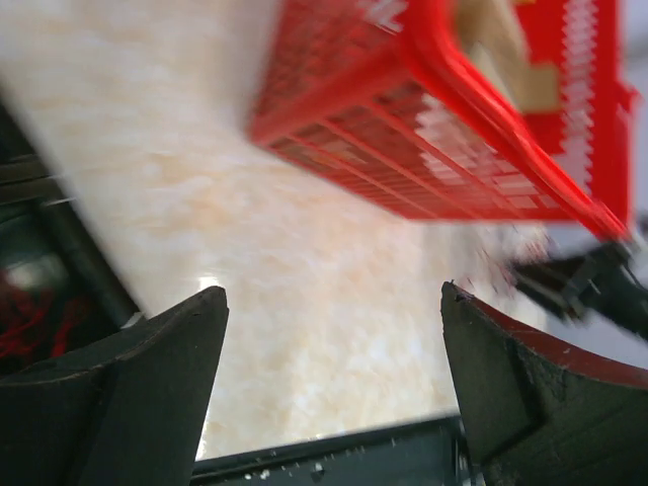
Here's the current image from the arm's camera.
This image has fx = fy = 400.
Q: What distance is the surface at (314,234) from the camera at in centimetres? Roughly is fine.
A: 43 cm
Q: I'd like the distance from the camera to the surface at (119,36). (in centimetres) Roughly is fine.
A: 31 cm
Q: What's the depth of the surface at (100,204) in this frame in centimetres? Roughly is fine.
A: 29 cm
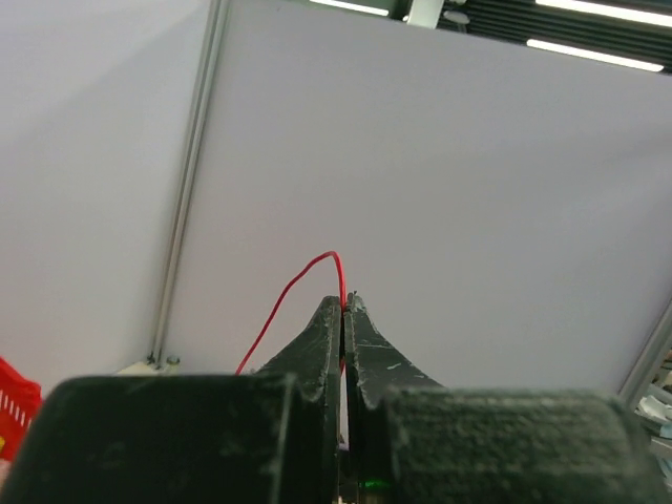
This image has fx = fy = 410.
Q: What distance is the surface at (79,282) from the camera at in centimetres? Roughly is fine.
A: 83 cm
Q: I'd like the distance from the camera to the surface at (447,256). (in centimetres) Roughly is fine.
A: 80 cm
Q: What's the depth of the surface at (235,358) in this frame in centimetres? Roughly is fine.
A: 104 cm
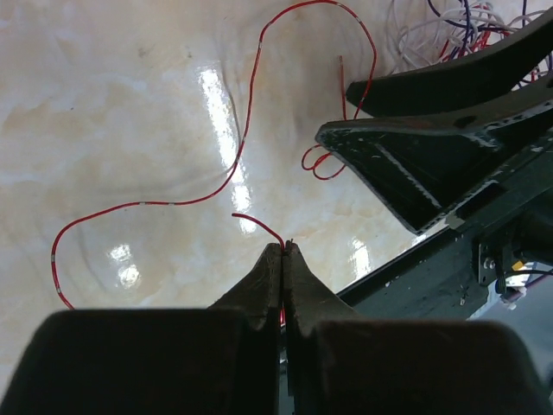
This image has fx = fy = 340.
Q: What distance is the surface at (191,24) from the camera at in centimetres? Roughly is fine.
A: 17 cm
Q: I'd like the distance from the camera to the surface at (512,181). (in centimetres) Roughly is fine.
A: 14 cm
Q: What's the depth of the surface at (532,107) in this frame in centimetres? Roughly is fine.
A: 12 cm
